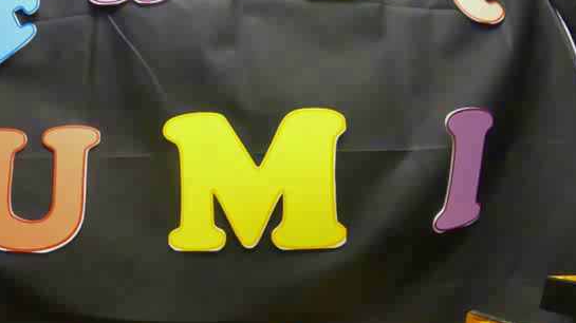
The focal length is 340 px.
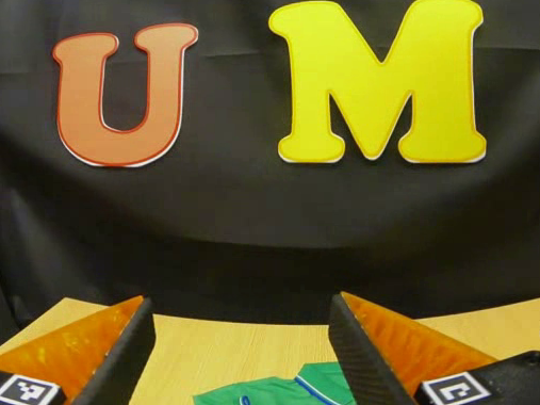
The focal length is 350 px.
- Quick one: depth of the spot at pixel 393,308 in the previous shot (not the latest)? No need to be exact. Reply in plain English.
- The distance between the camera and the spot at pixel 393,308 in the previous shot (not the latest) comes out to 26 inches.
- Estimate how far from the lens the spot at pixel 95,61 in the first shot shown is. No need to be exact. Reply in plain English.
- The range from the camera to the spot at pixel 95,61 in the first shot shown is 22 inches.
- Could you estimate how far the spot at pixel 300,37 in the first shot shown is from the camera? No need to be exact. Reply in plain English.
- The spot at pixel 300,37 in the first shot shown appears at a camera distance of 26 inches.
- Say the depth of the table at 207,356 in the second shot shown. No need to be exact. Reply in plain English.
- The camera depth at the table at 207,356 in the second shot shown is 19 inches.
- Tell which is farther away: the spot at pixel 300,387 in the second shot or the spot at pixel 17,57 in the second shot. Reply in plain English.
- Between the spot at pixel 300,387 in the second shot and the spot at pixel 17,57 in the second shot, the greater distance from the camera belongs to the spot at pixel 17,57 in the second shot.
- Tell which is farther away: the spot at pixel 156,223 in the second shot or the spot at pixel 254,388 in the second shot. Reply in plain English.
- Looking at the spot at pixel 156,223 in the second shot and the spot at pixel 254,388 in the second shot, the one further back is the spot at pixel 156,223 in the second shot.
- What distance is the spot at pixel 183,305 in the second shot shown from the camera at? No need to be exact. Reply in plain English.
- From the look of it, the spot at pixel 183,305 in the second shot shown is 24 inches from the camera.
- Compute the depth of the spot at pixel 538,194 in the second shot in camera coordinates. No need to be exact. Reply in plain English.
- Seen from the camera, the spot at pixel 538,194 in the second shot lies at a depth of 19 inches.
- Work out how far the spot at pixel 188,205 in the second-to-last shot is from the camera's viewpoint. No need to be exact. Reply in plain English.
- Relative to the camera, the spot at pixel 188,205 in the second-to-last shot sits at a depth of 22 inches.
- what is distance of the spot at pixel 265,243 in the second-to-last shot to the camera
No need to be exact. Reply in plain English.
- The picture puts the spot at pixel 265,243 in the second-to-last shot at a depth of 23 inches.
